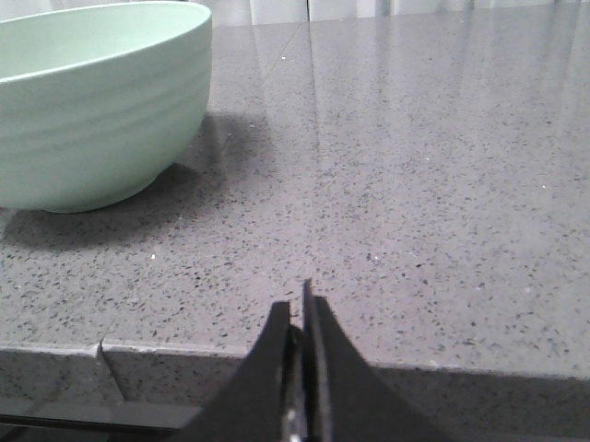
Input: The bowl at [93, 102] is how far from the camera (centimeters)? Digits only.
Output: 20.6
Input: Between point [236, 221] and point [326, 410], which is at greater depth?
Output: point [236, 221]
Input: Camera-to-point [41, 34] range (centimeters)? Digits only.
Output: 34.3
